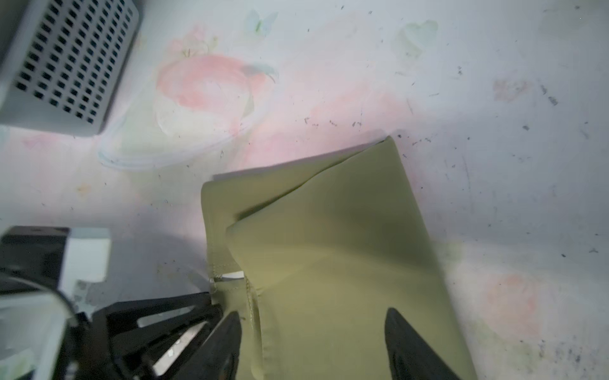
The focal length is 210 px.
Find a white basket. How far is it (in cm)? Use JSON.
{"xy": [66, 56], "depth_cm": 24.6}
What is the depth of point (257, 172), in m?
0.246
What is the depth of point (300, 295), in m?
0.200
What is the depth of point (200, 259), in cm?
24.3
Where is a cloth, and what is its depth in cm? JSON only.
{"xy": [318, 226], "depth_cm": 20.1}
